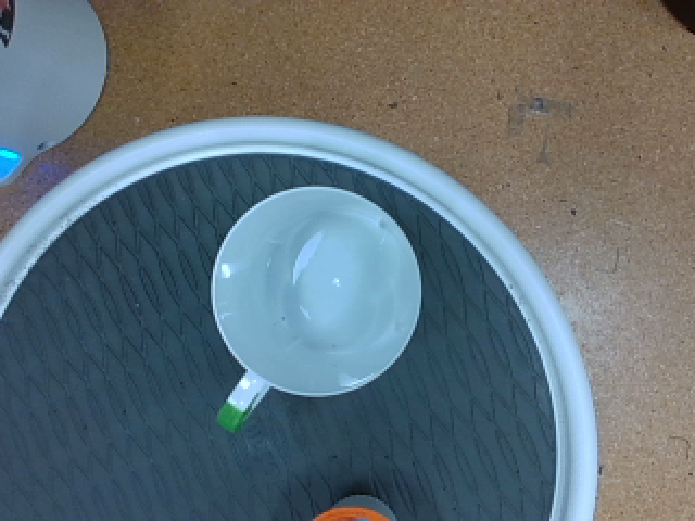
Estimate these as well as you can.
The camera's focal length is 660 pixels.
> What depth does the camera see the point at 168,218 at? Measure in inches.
12.3 in
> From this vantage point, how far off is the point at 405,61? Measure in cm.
48.5 cm
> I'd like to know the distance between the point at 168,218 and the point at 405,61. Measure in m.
0.245 m
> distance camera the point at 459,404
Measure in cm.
30.2 cm
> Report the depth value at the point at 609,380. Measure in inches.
18.4 in
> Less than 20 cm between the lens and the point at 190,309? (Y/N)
N
